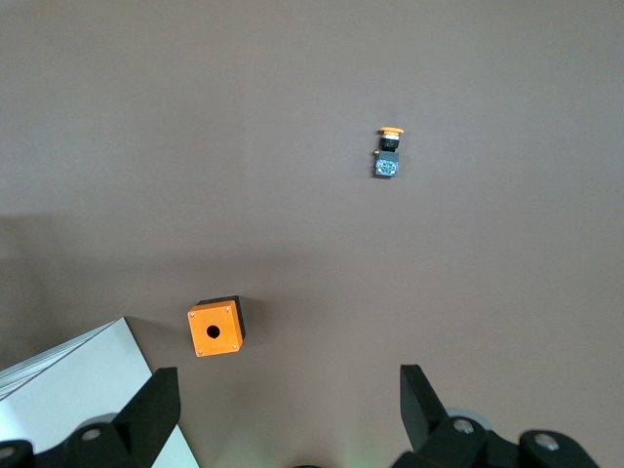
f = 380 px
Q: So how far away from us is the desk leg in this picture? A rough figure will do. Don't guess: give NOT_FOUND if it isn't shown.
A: NOT_FOUND
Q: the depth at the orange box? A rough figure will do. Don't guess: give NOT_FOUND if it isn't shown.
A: The orange box sits about 24 inches away.
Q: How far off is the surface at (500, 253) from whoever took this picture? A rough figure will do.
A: It's roughly 25 inches from the lens.
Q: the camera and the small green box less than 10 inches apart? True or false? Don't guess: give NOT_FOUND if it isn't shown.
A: NOT_FOUND
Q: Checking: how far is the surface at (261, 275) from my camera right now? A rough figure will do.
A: It's 26 inches away.
